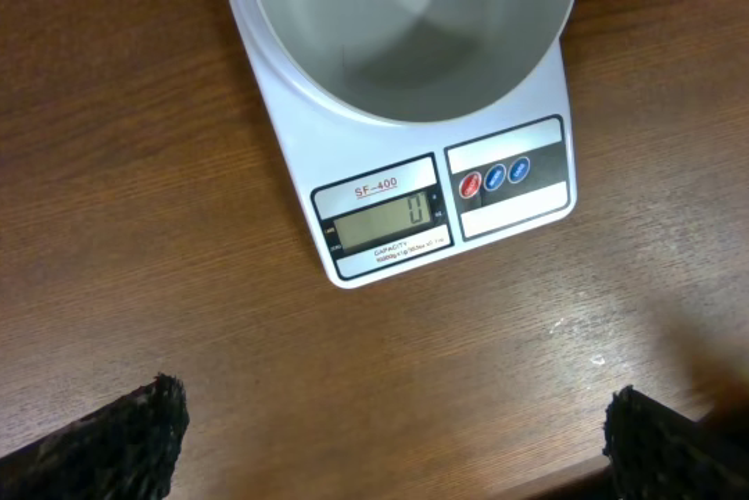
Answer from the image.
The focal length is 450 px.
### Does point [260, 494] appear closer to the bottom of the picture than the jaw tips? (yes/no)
Yes

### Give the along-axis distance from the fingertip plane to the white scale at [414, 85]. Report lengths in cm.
~14.4cm

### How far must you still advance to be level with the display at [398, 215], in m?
~0.159m

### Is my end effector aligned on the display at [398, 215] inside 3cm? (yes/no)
Yes

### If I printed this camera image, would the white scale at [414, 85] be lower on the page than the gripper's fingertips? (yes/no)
No

